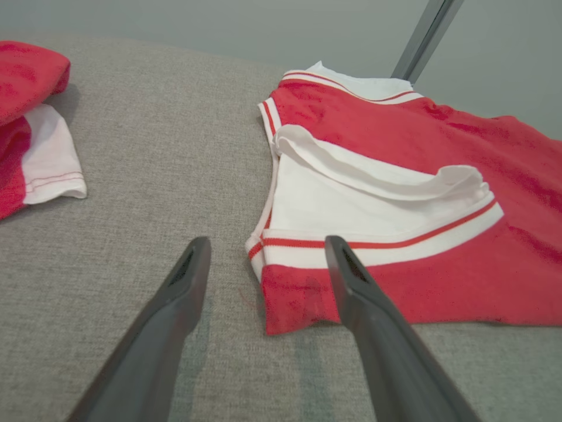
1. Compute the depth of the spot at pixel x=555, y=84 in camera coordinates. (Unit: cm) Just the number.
65.4
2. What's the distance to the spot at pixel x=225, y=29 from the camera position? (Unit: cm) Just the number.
54.1
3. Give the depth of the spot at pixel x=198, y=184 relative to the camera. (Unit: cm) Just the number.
17.2
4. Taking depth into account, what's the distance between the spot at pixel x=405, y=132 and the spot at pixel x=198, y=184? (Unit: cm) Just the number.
17.8
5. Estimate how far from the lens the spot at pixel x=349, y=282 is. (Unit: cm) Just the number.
8.4
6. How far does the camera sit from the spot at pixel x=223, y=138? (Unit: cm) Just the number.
20.5
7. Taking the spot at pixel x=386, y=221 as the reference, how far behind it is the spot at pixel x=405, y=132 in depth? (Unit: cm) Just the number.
8.2
